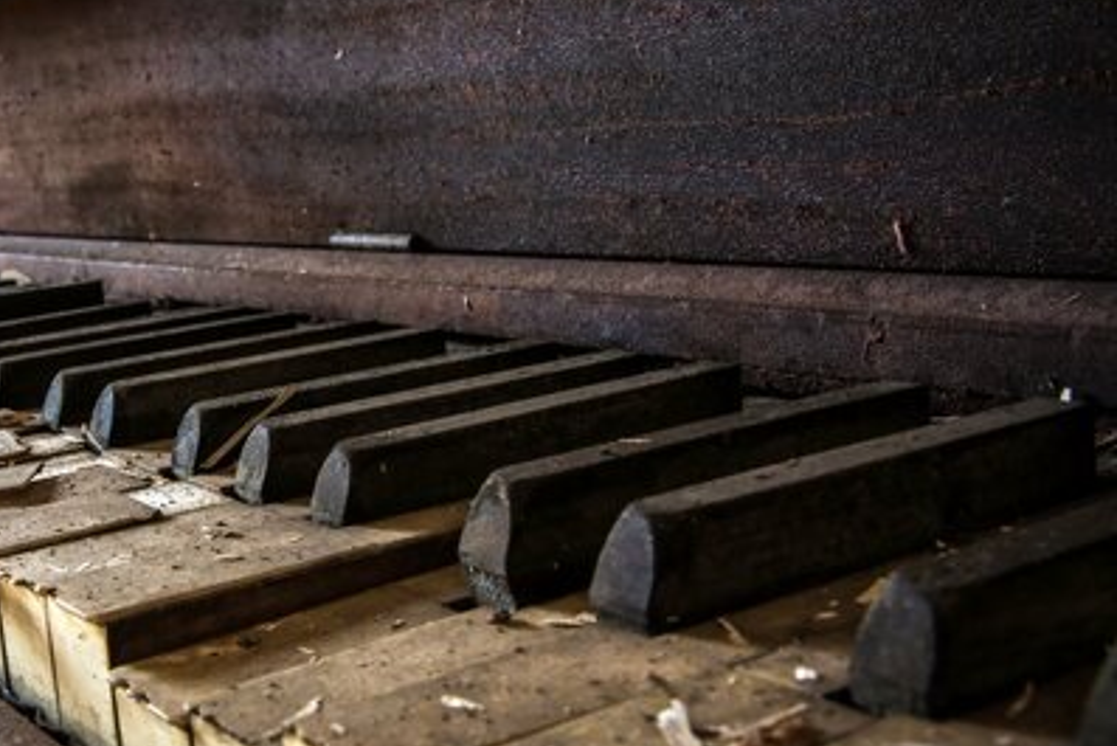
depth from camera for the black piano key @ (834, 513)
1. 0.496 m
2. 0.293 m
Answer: 2.
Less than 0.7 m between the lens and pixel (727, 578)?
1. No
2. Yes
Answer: 2.
